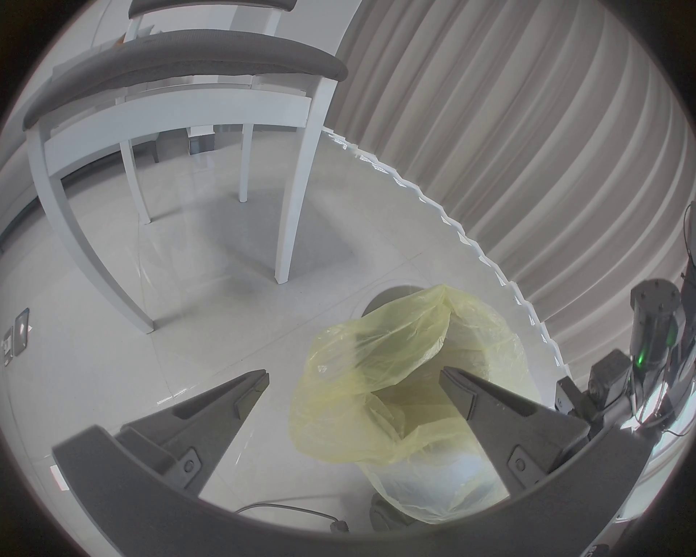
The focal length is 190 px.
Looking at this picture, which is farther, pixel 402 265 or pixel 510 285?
pixel 510 285

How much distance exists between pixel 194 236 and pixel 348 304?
48.6cm

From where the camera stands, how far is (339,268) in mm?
570

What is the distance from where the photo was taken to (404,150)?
1.236 meters

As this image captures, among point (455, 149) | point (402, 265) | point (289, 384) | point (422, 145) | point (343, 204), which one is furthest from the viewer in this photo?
point (422, 145)

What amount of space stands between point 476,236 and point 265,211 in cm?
125.1

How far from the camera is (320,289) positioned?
500 millimetres

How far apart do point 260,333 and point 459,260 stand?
96.8cm

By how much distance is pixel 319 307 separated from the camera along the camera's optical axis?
0.469 meters

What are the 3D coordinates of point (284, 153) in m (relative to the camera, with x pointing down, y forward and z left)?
(-0.746, 0.955, 0.381)

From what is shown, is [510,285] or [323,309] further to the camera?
[510,285]

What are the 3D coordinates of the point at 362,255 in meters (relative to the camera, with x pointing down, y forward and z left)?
(-0.080, 0.643, -0.049)

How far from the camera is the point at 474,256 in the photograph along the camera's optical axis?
102.9cm

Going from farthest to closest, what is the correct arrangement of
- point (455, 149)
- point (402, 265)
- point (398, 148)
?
point (398, 148) > point (455, 149) > point (402, 265)

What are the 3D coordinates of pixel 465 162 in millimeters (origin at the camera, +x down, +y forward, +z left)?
(-760, 981, -765)

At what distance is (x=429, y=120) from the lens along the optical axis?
97.6 cm

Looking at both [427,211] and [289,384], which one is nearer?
[289,384]

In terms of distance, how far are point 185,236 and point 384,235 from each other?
0.710m

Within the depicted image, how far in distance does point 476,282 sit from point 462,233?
1.537 ft

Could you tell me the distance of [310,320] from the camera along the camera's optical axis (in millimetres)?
439

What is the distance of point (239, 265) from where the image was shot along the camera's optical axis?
45.1 cm

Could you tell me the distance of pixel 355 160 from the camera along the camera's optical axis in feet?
4.217

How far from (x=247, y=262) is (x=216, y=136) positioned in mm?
1114
